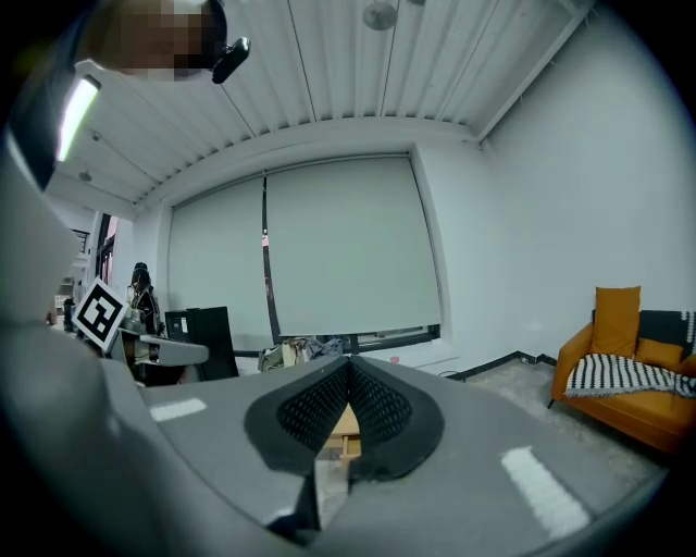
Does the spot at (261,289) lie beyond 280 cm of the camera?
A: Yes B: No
B
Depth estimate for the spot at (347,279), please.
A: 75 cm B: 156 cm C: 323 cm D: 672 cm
B
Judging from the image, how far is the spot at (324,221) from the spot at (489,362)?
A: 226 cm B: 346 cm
A
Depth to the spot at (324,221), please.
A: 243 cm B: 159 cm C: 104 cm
B
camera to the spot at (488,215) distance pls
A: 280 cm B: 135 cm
B
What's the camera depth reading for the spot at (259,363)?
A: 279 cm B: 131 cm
B
